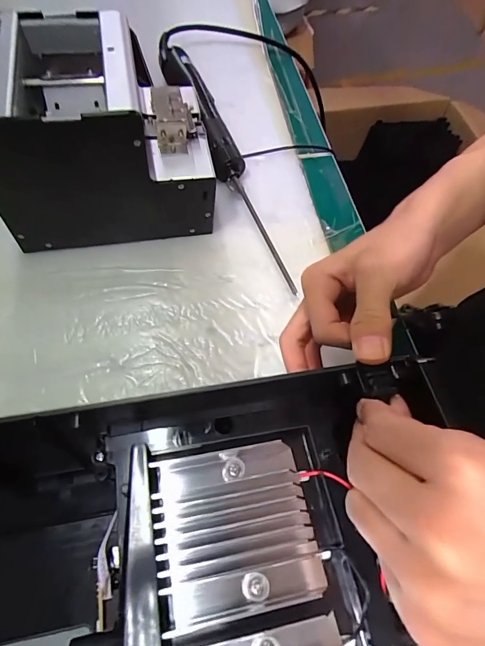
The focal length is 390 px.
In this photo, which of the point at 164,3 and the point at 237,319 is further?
the point at 164,3

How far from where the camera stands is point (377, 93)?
1172mm

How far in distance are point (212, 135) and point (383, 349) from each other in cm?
30.1

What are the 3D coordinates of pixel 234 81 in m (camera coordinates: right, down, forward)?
(-0.010, -0.296, 0.476)

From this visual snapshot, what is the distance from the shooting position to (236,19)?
29.58 inches

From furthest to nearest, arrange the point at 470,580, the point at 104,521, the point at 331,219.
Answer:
the point at 331,219, the point at 104,521, the point at 470,580

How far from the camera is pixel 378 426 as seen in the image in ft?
0.526

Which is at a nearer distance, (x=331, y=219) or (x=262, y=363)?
(x=262, y=363)

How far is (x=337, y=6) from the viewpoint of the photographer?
1905 mm

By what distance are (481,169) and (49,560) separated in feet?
1.257

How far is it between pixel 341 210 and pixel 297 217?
0.054 metres

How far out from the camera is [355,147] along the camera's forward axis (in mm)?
1081

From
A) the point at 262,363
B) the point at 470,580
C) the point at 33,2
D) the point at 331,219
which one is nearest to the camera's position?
the point at 470,580

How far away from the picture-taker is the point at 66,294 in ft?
1.149

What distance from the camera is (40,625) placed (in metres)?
0.237

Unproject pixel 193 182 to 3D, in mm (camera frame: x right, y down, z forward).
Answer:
(-41, -119, 328)

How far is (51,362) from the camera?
0.321 m

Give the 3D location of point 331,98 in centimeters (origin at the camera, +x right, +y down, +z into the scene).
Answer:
(24.9, -63.6, 110.7)

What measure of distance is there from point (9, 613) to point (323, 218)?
16.30 inches

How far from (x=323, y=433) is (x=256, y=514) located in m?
0.064

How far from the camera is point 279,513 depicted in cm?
20.1

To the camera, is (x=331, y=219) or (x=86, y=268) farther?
(x=331, y=219)

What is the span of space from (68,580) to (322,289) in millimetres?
247
